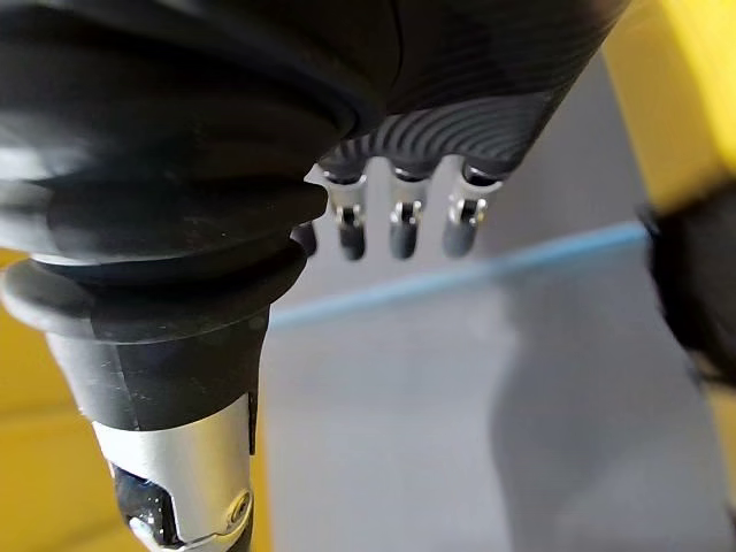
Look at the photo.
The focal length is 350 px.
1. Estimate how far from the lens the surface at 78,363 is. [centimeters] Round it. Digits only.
7
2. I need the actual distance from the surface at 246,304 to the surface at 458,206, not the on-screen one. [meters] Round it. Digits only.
0.11
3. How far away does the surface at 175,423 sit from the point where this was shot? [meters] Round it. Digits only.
0.08
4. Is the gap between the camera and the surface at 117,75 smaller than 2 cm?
nope
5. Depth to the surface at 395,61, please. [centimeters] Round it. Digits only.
6
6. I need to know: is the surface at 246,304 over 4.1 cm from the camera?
yep
